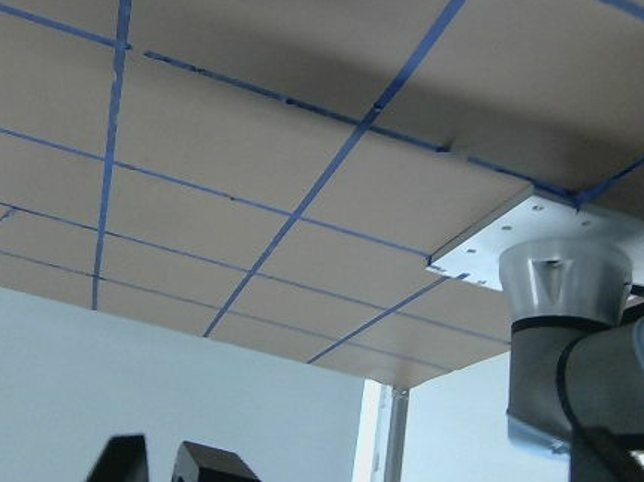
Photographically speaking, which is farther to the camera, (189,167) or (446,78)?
(189,167)

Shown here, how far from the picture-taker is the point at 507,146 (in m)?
0.67

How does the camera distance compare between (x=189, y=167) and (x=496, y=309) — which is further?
(x=496, y=309)

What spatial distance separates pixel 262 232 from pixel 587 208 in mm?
419

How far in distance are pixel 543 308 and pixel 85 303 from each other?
957 mm

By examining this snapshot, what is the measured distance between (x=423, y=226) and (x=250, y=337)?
68.7cm

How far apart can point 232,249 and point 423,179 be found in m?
0.38

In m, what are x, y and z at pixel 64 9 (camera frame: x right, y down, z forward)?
(-0.222, -0.200, 0.583)

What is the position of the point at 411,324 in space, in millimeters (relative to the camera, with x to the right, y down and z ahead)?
(153, 142, 1205)

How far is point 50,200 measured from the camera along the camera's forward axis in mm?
969

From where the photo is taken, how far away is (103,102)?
707mm

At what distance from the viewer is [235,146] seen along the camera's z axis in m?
0.75

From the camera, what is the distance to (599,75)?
0.56 metres

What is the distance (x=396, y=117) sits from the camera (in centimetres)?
65.2

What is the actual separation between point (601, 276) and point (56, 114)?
0.63 m

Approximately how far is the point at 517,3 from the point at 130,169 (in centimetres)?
51.3

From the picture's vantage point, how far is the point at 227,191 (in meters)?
0.85

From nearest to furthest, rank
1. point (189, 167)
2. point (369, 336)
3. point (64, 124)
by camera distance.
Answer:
point (64, 124)
point (189, 167)
point (369, 336)

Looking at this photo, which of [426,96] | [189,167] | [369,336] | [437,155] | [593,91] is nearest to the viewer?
[593,91]

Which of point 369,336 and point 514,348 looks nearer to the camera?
point 514,348

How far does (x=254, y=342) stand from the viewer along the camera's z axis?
147.6 centimetres

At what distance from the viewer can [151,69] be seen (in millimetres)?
641

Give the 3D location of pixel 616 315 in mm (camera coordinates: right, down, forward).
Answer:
(332, 84, 800)
